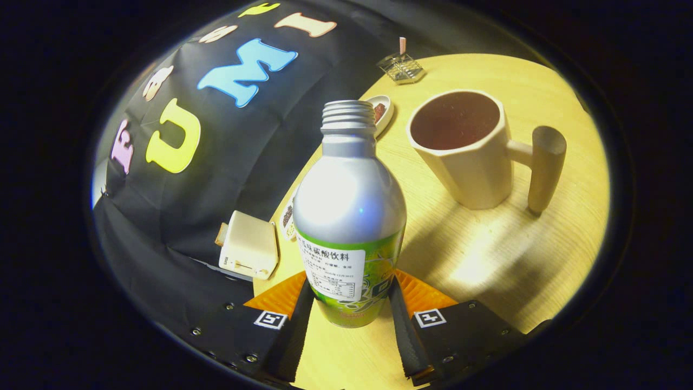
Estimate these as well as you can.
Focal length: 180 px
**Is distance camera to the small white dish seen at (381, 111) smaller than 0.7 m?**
Yes

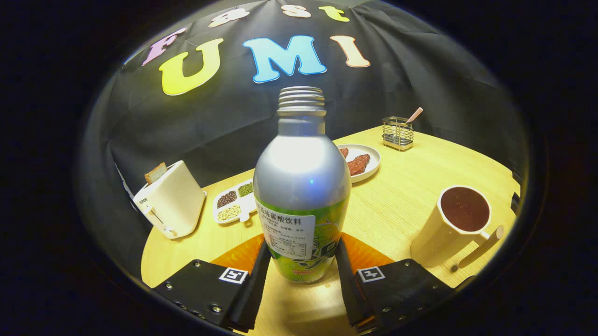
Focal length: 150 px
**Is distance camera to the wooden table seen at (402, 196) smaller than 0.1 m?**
No

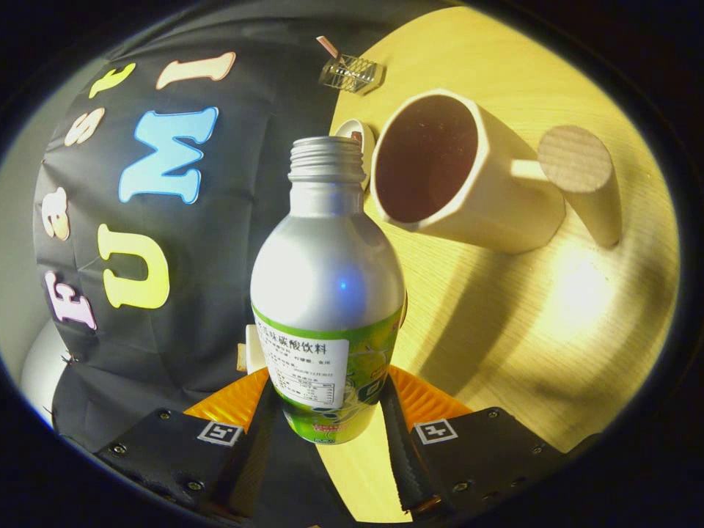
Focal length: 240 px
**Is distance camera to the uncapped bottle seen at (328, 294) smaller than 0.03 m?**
No

